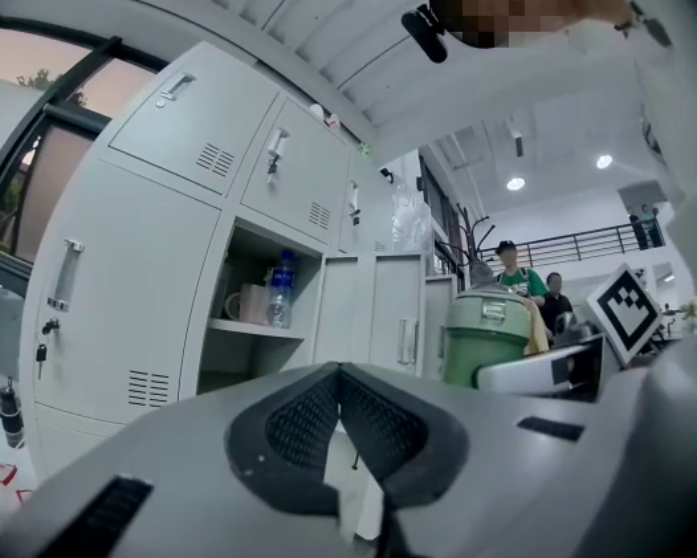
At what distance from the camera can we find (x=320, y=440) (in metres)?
0.09

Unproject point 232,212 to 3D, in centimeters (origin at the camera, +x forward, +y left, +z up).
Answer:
(34.6, 22.9, 13.1)

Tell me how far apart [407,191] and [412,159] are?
1998 millimetres

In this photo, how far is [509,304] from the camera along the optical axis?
0.522ft

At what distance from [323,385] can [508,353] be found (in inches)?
6.52

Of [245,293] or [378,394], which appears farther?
[245,293]

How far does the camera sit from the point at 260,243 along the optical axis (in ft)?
1.66

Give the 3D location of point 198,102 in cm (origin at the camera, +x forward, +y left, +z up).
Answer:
(27.4, 32.4, 38.9)

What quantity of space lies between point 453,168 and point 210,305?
578.0 cm

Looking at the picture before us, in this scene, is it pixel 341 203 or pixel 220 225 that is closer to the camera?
pixel 220 225

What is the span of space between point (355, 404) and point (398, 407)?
0.04m

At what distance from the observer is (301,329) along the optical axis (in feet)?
1.77

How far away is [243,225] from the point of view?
379 mm

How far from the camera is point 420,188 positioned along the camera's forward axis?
7.941 ft

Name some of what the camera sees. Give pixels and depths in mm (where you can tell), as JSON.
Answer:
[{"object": "clear bottle", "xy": [281, 290]}, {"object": "pale mug", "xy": [248, 304], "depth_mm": 465}]

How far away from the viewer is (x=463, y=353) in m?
0.17

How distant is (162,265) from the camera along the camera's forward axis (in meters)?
0.25

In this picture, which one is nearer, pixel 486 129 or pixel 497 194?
pixel 486 129
